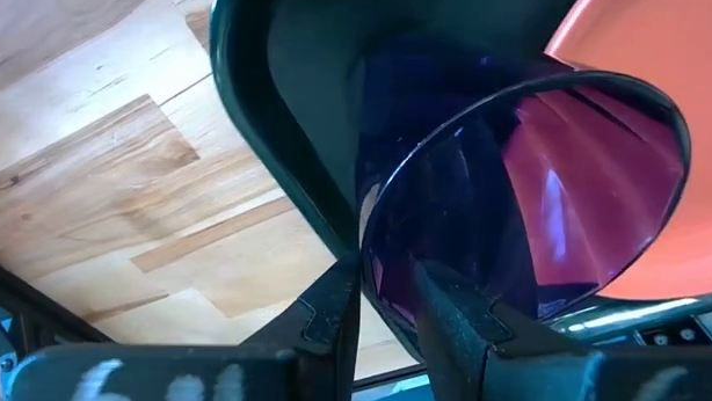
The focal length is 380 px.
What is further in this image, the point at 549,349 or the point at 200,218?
the point at 200,218

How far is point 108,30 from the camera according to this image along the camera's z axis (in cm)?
17.7

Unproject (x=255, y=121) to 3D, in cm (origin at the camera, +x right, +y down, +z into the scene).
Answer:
(-5.0, -4.0, 18.7)

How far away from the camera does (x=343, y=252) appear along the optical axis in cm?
23.9

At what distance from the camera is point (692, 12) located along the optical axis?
180mm

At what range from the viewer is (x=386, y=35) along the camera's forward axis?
182 mm

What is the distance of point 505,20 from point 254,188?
0.165m

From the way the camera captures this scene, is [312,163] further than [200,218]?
No

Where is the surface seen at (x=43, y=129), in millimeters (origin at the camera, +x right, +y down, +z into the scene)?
(-172, -39, 205)

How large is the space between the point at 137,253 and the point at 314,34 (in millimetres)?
196

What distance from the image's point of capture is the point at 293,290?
29.2 cm

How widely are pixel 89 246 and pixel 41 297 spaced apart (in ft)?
0.244

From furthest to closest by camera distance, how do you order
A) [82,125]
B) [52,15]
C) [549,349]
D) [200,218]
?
1. [200,218]
2. [82,125]
3. [52,15]
4. [549,349]

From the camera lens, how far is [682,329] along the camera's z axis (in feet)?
1.000

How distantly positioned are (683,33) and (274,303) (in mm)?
304

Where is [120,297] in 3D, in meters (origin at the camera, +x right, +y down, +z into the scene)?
(-0.185, 0.076, 0.290)

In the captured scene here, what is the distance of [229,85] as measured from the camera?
17.3 centimetres

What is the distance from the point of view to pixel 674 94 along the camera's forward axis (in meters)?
0.205

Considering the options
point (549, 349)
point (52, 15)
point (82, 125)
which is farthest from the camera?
point (82, 125)

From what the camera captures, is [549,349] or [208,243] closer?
[549,349]

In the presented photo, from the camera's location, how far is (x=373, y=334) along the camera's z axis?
0.331 m

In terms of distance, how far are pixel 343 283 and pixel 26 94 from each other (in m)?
0.214
